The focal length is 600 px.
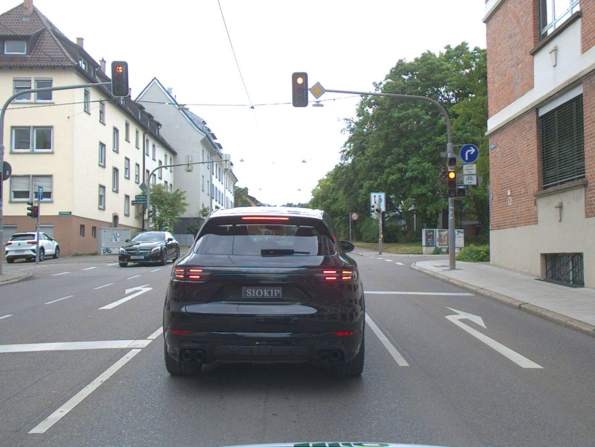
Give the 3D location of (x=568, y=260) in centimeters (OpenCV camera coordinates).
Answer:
(666, 87, 1463)

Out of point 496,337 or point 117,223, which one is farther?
point 117,223

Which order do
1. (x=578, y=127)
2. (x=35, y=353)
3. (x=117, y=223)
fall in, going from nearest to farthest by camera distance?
(x=35, y=353), (x=578, y=127), (x=117, y=223)

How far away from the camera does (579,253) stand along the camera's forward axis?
14.0m

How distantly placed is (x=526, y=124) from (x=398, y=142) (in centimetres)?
2742

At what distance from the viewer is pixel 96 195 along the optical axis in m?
41.4

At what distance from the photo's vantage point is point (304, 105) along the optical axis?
19.3 metres

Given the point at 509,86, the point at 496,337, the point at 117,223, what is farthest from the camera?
the point at 117,223

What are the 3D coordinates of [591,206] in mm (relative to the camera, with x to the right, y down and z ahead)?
(6549, -358, 13258)

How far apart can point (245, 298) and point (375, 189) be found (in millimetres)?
38626

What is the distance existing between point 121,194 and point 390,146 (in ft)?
69.7

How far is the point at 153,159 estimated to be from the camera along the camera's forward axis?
2298 inches

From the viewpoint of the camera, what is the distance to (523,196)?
56.1 ft

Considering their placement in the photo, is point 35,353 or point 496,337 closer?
point 35,353

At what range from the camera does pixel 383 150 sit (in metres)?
44.2

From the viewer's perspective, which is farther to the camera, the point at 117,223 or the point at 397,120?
the point at 117,223

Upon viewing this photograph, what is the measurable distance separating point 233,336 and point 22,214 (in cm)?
3584

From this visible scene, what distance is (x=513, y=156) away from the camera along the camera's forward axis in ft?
58.7

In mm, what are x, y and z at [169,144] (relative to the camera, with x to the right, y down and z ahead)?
(-14591, -8587, 68634)

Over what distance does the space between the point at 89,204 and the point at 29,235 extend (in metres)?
7.52

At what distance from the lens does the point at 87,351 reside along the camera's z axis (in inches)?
288

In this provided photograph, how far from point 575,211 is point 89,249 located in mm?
32986

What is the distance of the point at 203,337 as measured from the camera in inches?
211
